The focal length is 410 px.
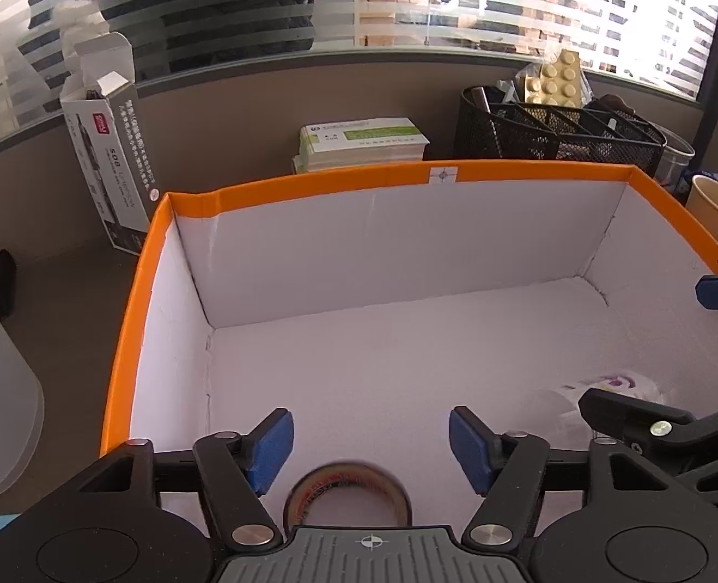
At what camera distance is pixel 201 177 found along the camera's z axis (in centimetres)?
32.8

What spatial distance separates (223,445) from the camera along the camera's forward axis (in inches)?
3.59

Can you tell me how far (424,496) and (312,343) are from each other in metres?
0.11

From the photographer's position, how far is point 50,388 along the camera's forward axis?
0.22 metres

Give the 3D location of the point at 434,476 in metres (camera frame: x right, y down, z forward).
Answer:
(0.038, 0.093, 0.188)

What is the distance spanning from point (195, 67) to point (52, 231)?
0.21m

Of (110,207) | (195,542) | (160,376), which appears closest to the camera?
(195,542)

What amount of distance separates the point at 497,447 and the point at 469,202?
0.16 m

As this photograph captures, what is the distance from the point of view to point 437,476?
18.8 centimetres

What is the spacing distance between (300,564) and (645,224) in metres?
0.27

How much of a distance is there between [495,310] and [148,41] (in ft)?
1.08

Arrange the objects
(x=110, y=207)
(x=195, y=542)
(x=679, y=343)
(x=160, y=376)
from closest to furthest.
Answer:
1. (x=195, y=542)
2. (x=160, y=376)
3. (x=679, y=343)
4. (x=110, y=207)

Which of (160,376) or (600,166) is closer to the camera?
(160,376)

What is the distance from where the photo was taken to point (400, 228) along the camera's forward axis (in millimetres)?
225

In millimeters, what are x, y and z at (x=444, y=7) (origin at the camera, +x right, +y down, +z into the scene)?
(68, -239, 274)

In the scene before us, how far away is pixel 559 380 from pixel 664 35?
0.44 meters

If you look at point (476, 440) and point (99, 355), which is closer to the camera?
point (476, 440)

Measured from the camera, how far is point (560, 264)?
0.884ft

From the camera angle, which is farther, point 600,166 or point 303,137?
point 303,137

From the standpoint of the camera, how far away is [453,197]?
8.44 inches

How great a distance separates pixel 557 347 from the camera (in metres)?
0.24

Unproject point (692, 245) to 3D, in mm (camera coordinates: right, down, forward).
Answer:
(192, -31, 176)

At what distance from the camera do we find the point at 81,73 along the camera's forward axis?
218 millimetres
